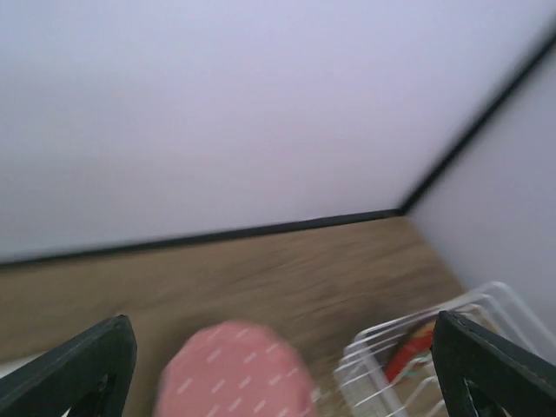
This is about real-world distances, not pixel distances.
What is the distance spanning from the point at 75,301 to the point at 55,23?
33.0 cm

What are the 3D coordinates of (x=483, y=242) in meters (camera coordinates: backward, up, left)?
(-0.804, -0.075, -0.481)

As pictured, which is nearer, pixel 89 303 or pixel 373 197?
pixel 89 303

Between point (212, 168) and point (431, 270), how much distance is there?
1.885 feet

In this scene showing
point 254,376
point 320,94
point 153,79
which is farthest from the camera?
point 320,94

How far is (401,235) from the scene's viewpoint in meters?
0.85

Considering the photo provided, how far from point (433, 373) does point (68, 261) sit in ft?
2.02

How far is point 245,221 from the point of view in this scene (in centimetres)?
66.6

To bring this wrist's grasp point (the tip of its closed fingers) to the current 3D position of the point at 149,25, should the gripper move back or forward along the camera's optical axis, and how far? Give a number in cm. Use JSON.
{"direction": "forward", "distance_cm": 23.3}

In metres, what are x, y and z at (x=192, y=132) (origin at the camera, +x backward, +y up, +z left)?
(-0.449, 0.104, 0.118)

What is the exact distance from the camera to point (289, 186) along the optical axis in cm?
64.5

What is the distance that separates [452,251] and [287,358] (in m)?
0.60

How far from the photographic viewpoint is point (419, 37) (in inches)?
20.05

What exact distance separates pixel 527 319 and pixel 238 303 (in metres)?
0.65

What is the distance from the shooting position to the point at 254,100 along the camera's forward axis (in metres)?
0.46

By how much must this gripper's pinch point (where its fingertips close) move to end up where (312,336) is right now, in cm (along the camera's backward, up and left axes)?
(-45.3, -16.7, -4.9)

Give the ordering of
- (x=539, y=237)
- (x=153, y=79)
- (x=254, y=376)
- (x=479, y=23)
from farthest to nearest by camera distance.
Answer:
(x=539, y=237) → (x=479, y=23) → (x=254, y=376) → (x=153, y=79)

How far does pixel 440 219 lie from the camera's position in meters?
0.89

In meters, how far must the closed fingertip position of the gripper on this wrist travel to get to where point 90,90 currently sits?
0.36

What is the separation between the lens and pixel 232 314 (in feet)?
1.71

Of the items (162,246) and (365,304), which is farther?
(365,304)

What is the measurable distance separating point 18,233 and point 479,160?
901 mm

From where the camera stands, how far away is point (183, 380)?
0.39 meters

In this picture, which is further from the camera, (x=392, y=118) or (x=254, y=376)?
(x=392, y=118)

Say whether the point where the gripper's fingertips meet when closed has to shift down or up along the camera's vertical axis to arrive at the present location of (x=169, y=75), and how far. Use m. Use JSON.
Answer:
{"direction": "up", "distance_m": 0.186}

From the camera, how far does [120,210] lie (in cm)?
49.2

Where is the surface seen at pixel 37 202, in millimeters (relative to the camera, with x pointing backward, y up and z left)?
(-417, 11, 302)
